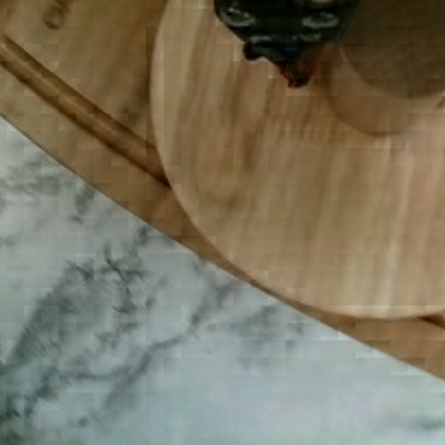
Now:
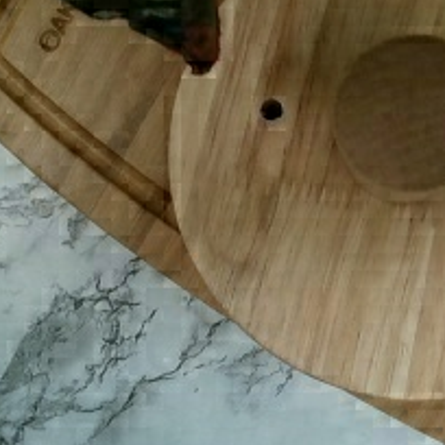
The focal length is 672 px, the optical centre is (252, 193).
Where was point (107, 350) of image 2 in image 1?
[118, 318]
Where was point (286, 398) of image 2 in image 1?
[296, 352]
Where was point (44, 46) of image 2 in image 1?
[49, 24]
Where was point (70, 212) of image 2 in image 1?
[78, 188]
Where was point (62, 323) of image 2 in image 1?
[71, 295]
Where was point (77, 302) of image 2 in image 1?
[86, 273]
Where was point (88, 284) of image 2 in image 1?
[97, 256]
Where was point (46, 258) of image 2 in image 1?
[54, 234]
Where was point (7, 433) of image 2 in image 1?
[19, 405]
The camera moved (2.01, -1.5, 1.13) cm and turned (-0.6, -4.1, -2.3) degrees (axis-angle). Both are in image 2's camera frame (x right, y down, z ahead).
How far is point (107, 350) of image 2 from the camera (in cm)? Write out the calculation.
Match in image 1: (118, 318)
Lens distortion: small
Without the rotation = (118, 318) rotated by (0.6, 4.1, 2.3) degrees = (163, 305)
Disparity in x = 163 − 107 = 56 px
Pixels from centre = 163 − 252 = -89 px
Depth = (focal length × move right − pixels from centre × move ahead) / disparity = (672 × 2.01 − (-89) × 1.13) / 56 = (1350.72 − (-100.57)) / 56 = 1451.29 / 56 = 25.9 cm
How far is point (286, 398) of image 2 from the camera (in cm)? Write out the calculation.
Match in image 1: (296, 352)
Lens distortion: small
Without the rotation = (296, 352) rotated by (0.6, 4.1, 2.3) degrees = (338, 348)
Disparity in x = 338 − 286 = 52 px
Pixels from centre = 338 − 252 = 86 px
Depth = (focal length × move right − pixels from centre × move ahead) / disparity = (672 × 2.01 − 86 × 1.13) / 52 = (1350.72 − 97.18) / 52 = 1253.54 / 52 = 24.1 cm
